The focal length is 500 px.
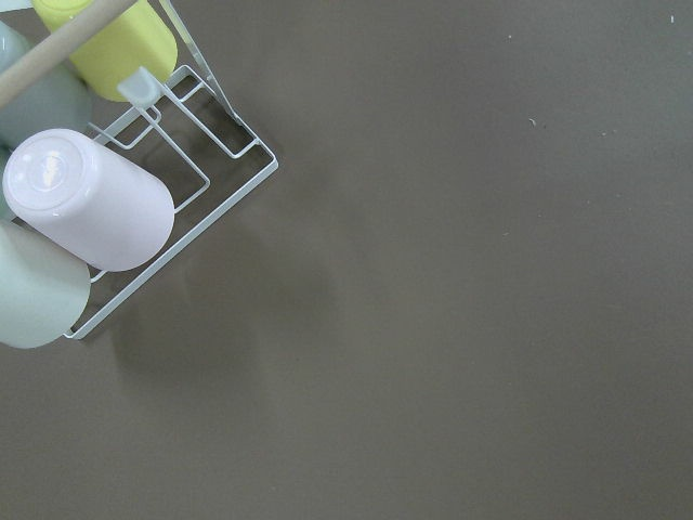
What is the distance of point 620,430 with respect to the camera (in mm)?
378

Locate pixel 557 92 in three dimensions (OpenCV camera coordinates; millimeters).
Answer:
(186, -151, 445)

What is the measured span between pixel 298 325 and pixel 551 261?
0.700 ft

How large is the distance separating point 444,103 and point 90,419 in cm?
40.1

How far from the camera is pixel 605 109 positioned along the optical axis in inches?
17.25

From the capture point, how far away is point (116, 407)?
1.336 feet

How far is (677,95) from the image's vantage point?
437 mm

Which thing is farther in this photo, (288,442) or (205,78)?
(205,78)

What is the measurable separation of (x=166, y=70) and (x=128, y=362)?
23.4 centimetres

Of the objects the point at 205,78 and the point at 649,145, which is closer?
the point at 649,145

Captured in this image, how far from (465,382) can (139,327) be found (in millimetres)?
270

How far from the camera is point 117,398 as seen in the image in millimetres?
409

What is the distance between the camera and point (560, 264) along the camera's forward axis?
1.344 ft

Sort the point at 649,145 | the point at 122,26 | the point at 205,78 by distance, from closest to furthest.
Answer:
the point at 122,26 → the point at 649,145 → the point at 205,78

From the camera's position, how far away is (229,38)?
481 millimetres

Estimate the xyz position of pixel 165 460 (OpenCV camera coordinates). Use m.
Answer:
(-0.143, 0.155, 0.395)

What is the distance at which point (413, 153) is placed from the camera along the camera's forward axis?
17.37 inches

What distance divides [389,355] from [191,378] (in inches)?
6.36

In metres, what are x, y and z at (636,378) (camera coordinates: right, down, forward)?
(0.222, 0.089, 0.385)

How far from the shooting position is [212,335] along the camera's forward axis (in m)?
0.416

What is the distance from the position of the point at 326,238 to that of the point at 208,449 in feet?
0.632

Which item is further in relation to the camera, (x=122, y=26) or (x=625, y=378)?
(x=625, y=378)

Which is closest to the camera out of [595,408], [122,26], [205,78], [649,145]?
[122,26]
